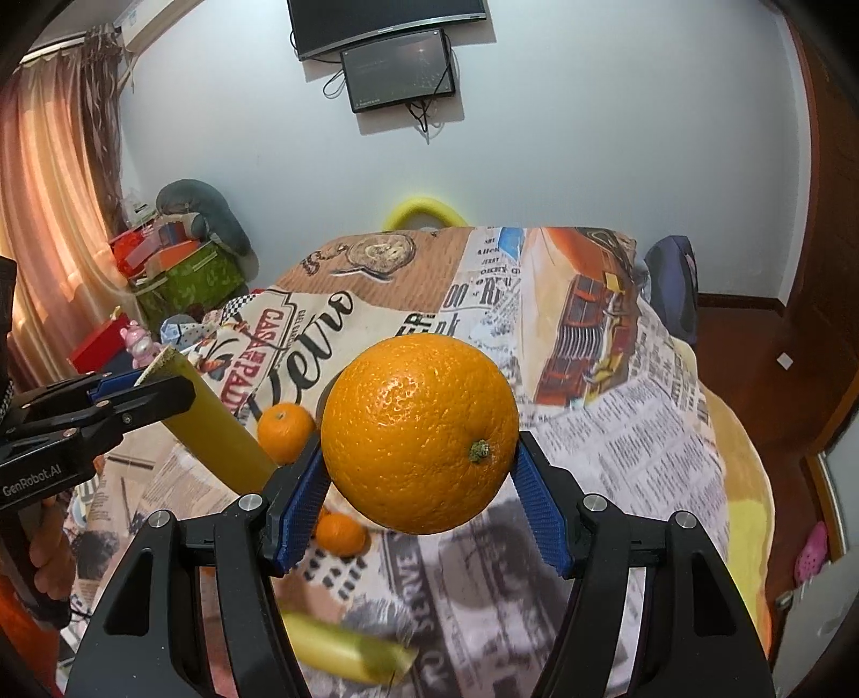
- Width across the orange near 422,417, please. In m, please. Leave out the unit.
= 0.059
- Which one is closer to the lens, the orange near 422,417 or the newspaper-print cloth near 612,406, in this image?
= orange
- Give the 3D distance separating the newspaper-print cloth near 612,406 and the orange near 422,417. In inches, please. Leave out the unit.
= 11.0
